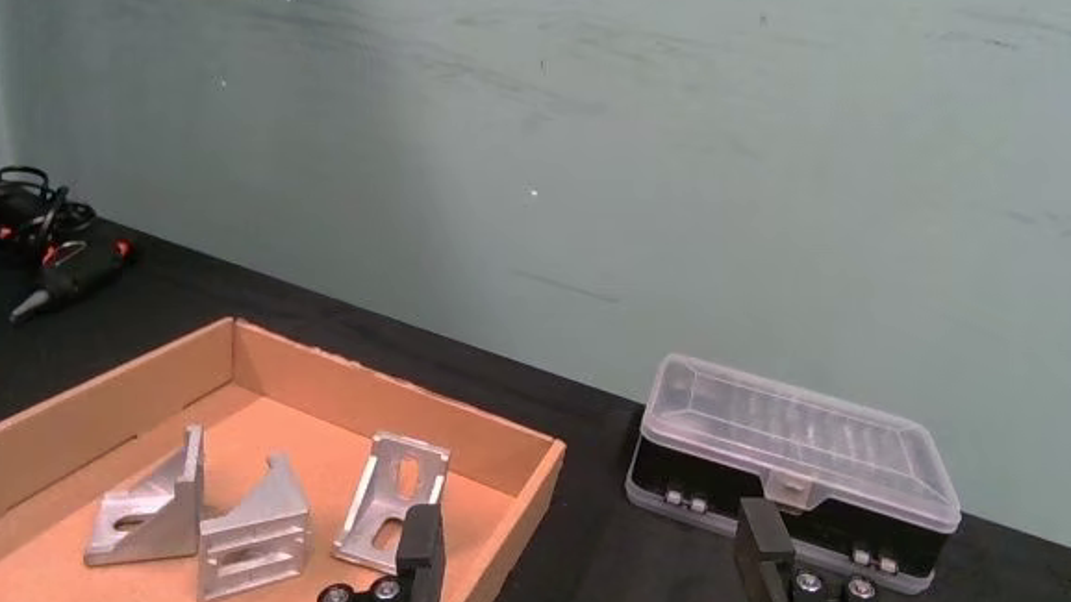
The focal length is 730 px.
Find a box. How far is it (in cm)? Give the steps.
Location: (856, 480)
Edge pixels: (642, 427), (958, 521)
Apparent size = √((958 - 642)² + (521 - 427)²) = 330 px
Actual size ≈ 15.3 cm
Depth = focal length × actual size / apparent size = 730 × 15.3 / 330 = 33.8 cm
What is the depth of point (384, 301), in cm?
84.6
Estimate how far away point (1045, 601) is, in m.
0.373
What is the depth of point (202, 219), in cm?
90.6
